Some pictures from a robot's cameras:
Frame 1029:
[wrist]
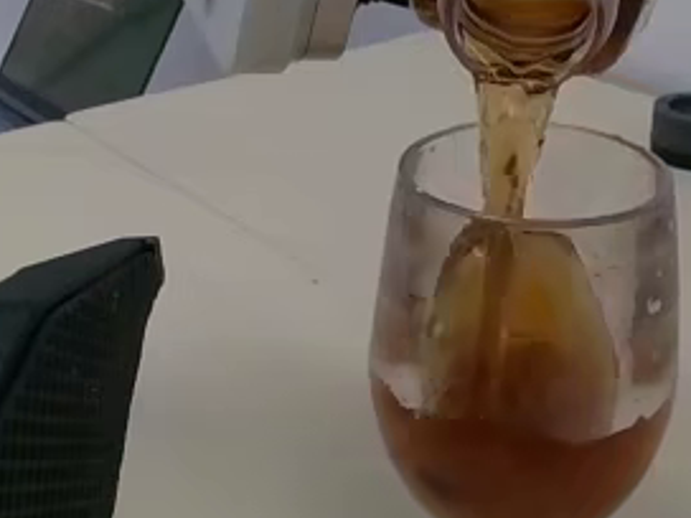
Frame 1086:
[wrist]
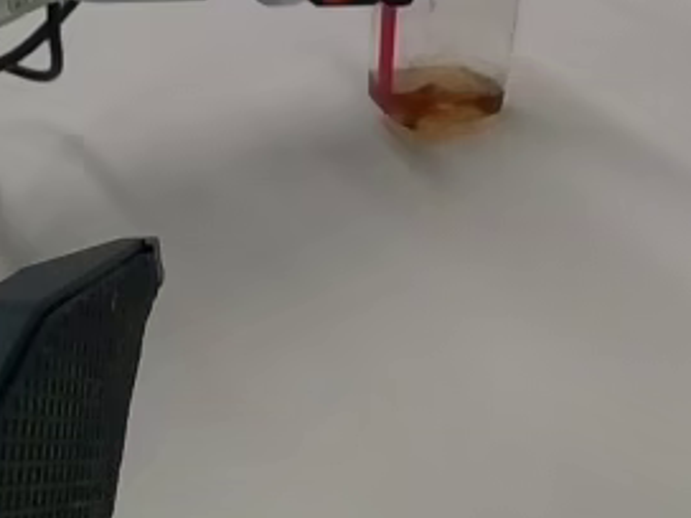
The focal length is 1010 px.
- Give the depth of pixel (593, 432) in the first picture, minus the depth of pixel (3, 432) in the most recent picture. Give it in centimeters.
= 14.1
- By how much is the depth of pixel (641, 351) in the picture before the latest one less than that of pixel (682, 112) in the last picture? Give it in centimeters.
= 22.8
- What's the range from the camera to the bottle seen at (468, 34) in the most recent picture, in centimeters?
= 42.3
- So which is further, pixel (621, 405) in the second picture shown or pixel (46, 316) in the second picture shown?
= pixel (621, 405) in the second picture shown
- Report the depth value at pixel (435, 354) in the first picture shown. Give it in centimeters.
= 21.0
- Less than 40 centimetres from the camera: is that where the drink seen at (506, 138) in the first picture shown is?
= yes
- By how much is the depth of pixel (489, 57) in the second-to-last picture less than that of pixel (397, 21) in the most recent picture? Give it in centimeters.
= 21.8
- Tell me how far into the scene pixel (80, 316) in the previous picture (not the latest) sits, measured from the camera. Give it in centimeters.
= 8.2
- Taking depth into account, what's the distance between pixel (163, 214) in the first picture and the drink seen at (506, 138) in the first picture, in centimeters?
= 39.9
